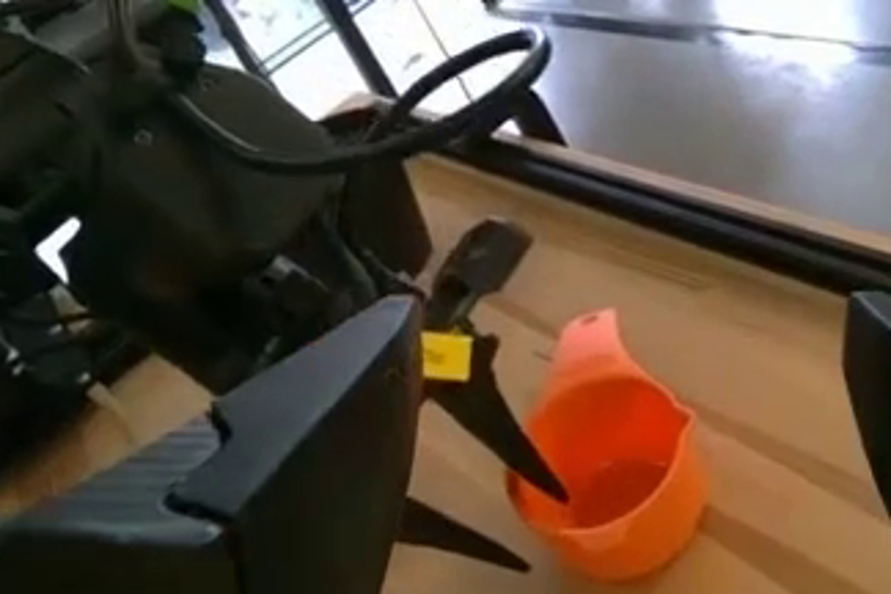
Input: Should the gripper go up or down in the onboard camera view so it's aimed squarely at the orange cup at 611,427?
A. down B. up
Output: A
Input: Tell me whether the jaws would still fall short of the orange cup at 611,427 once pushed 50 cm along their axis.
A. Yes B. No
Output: B
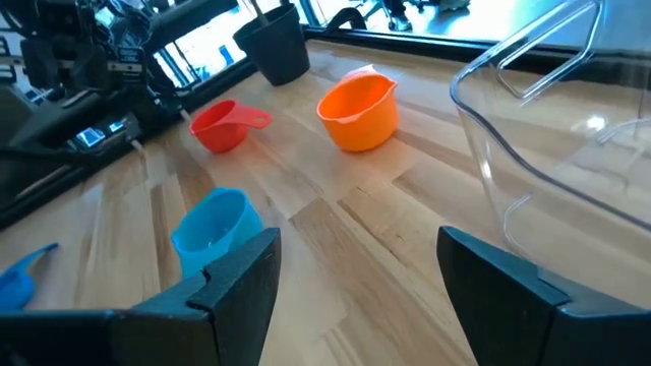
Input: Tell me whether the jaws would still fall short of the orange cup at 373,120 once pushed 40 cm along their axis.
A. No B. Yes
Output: A
